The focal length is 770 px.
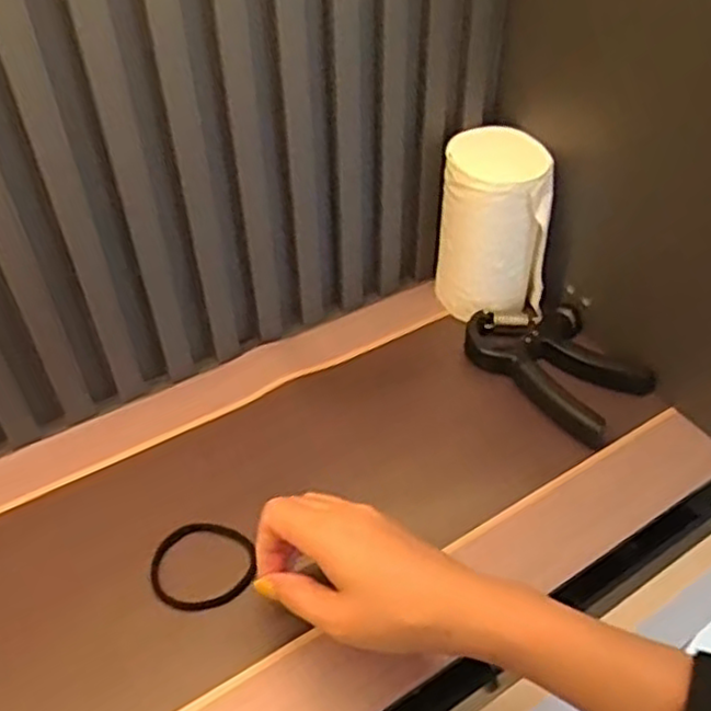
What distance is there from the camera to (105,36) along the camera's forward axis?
42.5 centimetres

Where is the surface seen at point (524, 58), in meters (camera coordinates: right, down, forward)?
(0.129, -0.223, 0.584)

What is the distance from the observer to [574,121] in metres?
0.579

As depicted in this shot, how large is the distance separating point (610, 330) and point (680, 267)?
0.085m

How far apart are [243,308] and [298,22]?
203mm

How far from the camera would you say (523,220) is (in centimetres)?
56.0

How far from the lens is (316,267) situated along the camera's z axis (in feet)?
1.970

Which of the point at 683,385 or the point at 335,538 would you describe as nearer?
the point at 335,538

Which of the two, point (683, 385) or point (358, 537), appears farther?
point (683, 385)

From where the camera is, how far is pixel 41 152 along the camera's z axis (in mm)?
442

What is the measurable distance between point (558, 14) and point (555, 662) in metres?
0.445

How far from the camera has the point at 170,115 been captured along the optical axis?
469mm

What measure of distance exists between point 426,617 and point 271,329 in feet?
1.024

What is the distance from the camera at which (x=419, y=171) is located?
0.599 m

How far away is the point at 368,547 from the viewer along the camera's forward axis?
1.201 ft

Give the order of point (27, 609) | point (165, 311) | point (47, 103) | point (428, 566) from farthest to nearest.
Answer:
point (165, 311), point (27, 609), point (47, 103), point (428, 566)

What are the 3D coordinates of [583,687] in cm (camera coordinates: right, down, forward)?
(10.4, 15.1, 33.1)

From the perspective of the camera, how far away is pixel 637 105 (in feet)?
1.756

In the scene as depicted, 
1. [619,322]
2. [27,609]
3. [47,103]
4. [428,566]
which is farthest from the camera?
[619,322]

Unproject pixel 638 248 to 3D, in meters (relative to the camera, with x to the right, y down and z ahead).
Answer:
(0.218, -0.082, 0.575)

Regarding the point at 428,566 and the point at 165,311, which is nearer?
the point at 428,566

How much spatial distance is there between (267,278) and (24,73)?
8.36 inches

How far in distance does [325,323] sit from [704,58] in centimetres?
32.9
